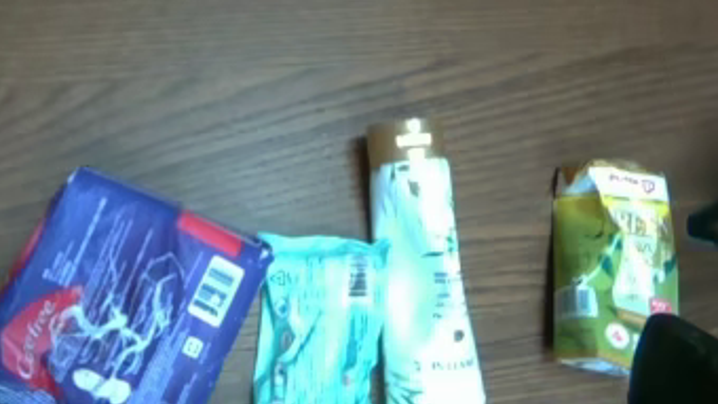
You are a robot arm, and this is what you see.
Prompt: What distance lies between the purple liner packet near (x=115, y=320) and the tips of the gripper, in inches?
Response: approx 10.5 inches

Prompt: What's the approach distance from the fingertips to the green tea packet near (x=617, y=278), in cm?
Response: Roughly 26.0 centimetres.

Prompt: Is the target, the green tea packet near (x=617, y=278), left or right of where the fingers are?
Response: That's right.

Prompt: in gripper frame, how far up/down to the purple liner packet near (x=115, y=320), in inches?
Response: You'd move 6.8 inches down.

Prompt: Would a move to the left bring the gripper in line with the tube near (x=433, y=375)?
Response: No.

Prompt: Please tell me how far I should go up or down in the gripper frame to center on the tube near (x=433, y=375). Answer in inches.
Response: Shift 9.2 inches down.

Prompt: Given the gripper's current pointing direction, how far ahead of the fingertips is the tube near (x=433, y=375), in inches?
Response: Around 8.4 inches to go.

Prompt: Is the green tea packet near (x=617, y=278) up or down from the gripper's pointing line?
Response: Move down.

